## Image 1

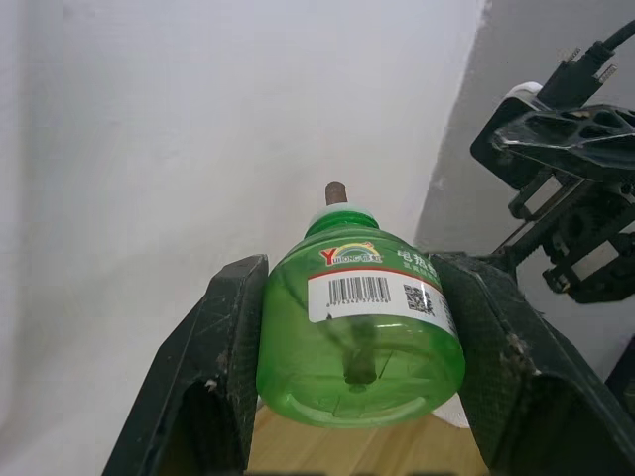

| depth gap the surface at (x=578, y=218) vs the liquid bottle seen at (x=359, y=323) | 4 inches |
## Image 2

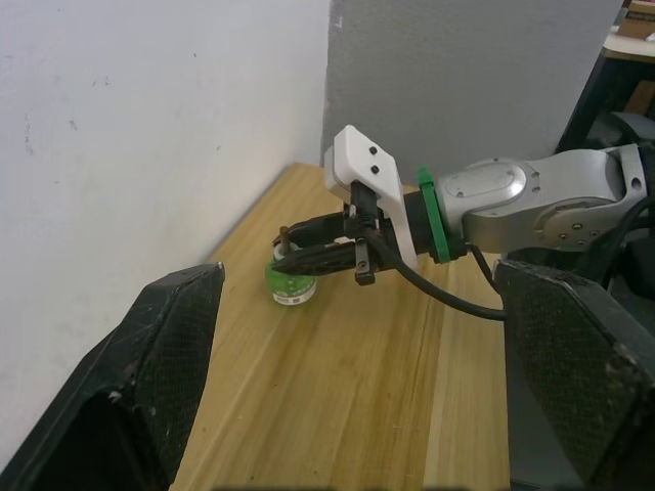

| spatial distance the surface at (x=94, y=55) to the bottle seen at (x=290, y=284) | 8 inches |
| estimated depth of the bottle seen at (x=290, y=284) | 14 inches |
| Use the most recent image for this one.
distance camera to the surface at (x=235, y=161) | 16 inches |
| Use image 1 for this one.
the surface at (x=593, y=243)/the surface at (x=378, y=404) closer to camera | The surface at (x=378, y=404) |
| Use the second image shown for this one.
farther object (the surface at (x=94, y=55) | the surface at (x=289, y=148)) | The surface at (x=289, y=148) |
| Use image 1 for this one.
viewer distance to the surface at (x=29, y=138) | 5 inches |
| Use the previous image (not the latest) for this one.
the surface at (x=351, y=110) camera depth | 13 inches |
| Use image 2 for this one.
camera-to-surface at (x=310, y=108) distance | 24 inches |
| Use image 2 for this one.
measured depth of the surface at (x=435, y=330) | 14 inches |
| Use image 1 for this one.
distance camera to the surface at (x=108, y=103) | 6 inches |
